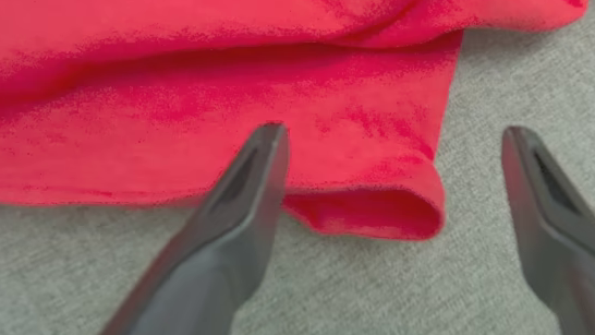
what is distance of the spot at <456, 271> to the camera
14.3 cm
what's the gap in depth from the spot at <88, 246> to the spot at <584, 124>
3.4 cm
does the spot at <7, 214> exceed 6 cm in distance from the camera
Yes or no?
yes
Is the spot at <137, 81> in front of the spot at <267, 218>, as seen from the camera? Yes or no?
no
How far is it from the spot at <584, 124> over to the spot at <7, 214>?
16.3 cm
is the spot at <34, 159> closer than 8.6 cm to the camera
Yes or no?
no
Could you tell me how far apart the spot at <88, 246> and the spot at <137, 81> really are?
4.0 cm
